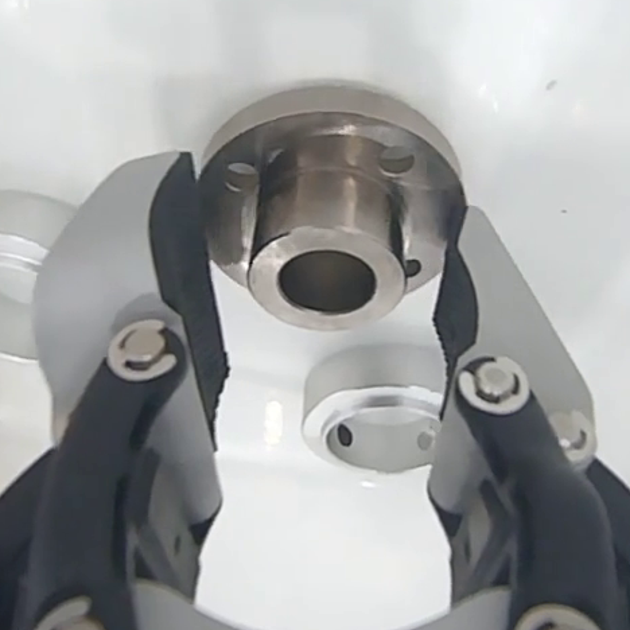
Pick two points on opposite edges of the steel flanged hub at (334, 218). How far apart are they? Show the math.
Real span ≈ 5.2 cm
Edge pixels: (326, 83), (341, 330)
Span in pixels = √((341 − 326)² + (330 − 83)²) = 247 px
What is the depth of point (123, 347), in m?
0.086
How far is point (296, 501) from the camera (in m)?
0.237
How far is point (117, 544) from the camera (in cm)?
6.7
